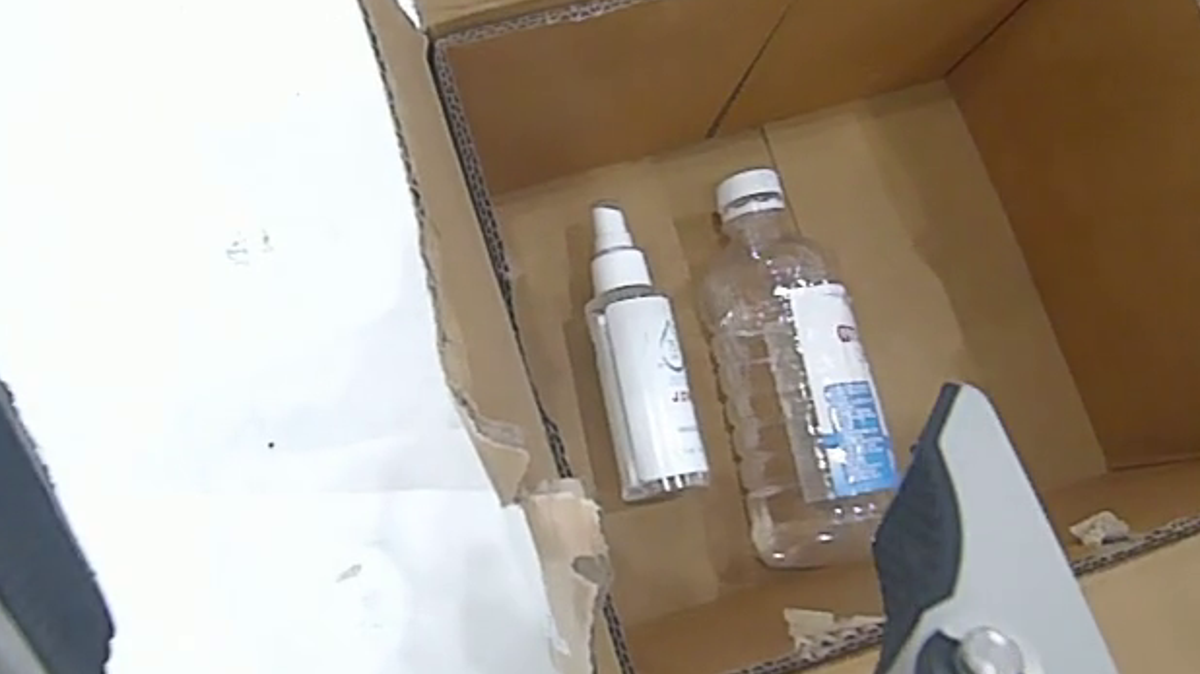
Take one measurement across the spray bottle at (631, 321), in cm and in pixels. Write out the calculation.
Actual size ≈ 13.7 cm
Opposite edges: (607, 206), (669, 495)
Size in the image = √((669 - 607)² + (495 - 206)²) = 296 px
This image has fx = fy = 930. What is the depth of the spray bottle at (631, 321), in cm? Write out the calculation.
Distance = focal length × actual size / size in the image = 930 × 13.7 / 296 = 43.0 cm
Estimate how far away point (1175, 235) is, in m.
0.38
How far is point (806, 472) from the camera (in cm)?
39.2
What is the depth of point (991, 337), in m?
0.47
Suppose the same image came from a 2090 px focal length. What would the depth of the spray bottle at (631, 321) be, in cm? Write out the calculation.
Distance = focal length × actual size / size in the image = 2090 × 13.7 / 296 = 96.7 cm
